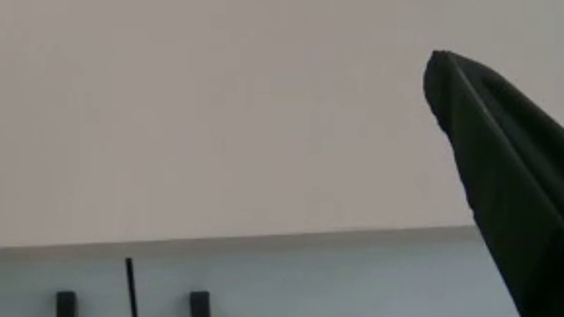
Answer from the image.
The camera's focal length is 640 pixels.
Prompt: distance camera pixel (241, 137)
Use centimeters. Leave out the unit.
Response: 35.5

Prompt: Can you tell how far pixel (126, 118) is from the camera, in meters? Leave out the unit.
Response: 0.349

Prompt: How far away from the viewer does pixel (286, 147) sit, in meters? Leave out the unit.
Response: 0.356

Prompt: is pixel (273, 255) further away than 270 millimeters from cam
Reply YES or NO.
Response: YES

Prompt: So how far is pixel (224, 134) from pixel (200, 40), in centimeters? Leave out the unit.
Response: 7.1

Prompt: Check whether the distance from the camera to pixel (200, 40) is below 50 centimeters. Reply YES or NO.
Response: YES

